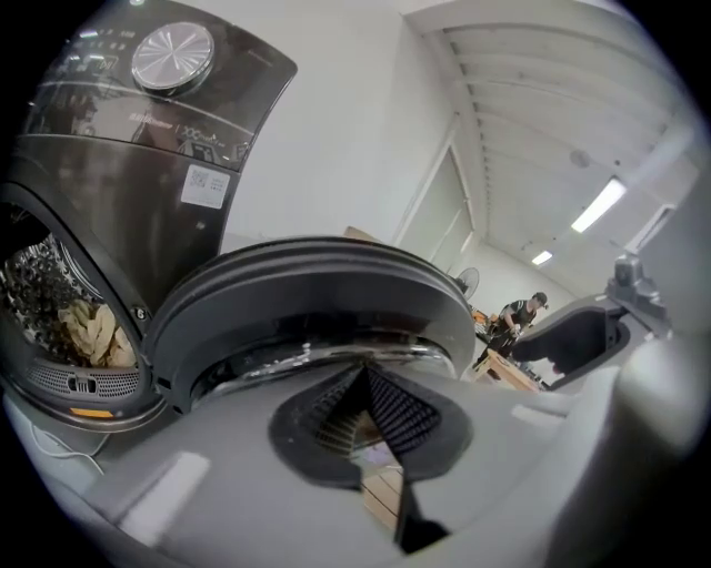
What's the z-distance of pixel column 223, row 333 from the camera, in cm? Roughly is fine.
10
Range to pixel column 444, row 219, in cm? Roughly is fine.
223
Length of the straight line joining pixel column 444, row 219 and pixel column 223, row 333, in cm? Roughly is fine.
273
Looking at this photo, is pixel column 463, row 232 or pixel column 386, row 181 farther from where the picture was taken?
pixel column 463, row 232
Please report the distance between the lens and pixel column 463, row 169. Give it in cm. Roughly is fine.
192
